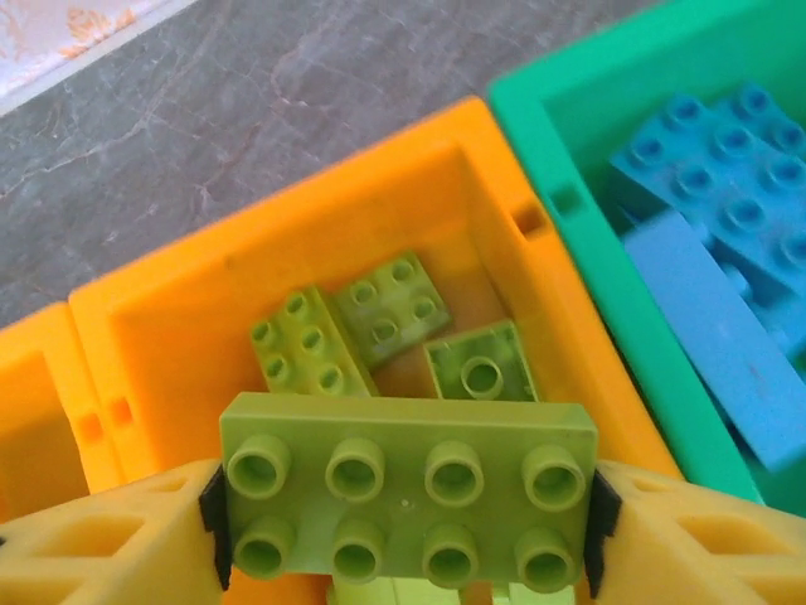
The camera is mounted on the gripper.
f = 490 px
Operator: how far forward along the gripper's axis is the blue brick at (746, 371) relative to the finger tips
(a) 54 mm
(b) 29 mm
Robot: b
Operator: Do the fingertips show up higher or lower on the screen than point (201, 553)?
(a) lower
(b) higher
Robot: b
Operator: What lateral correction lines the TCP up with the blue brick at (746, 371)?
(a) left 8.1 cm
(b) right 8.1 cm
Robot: b
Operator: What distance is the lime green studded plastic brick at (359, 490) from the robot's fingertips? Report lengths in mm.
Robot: 15 mm.
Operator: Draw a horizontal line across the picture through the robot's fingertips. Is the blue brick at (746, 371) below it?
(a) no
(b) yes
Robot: a
